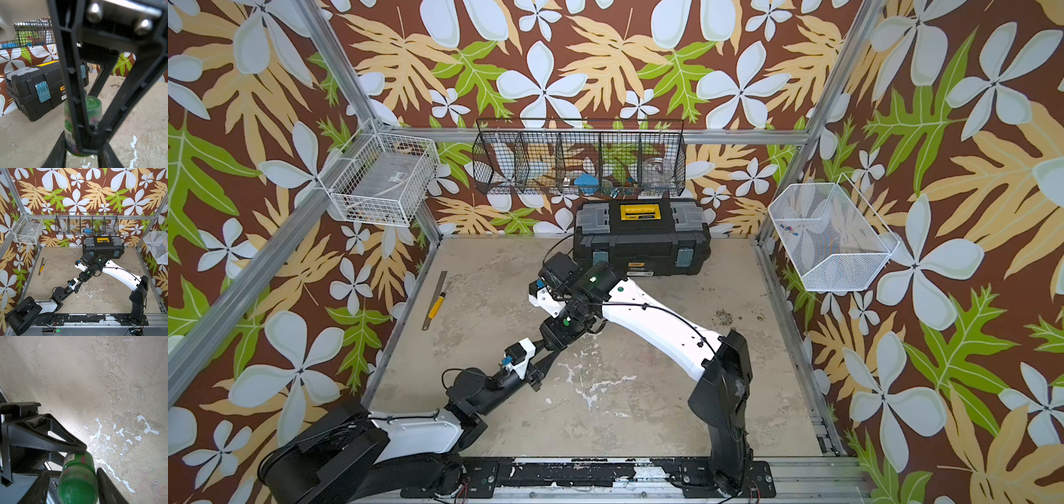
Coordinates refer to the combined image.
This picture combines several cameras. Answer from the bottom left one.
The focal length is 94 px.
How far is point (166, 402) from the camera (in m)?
0.223
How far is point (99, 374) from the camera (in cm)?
26.1
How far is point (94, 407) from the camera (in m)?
0.273
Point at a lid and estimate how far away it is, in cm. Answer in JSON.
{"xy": [77, 488], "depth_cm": 7.4}
